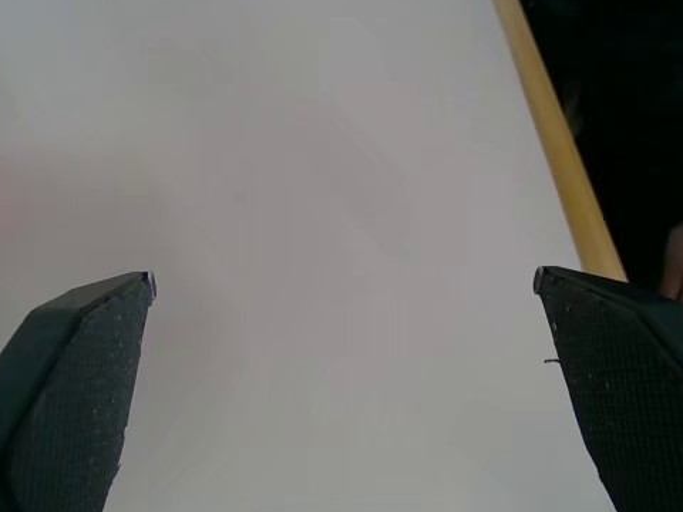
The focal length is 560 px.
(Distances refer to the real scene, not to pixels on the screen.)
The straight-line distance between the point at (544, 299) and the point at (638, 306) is 3 cm.
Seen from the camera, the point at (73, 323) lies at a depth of 7 cm.
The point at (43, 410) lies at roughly 6 cm from the camera.
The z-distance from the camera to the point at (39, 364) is 7 cm.
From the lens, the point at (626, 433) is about 8 cm away.
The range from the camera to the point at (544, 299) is 10 cm.
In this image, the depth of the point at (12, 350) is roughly 7 cm.
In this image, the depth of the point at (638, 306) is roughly 8 cm.
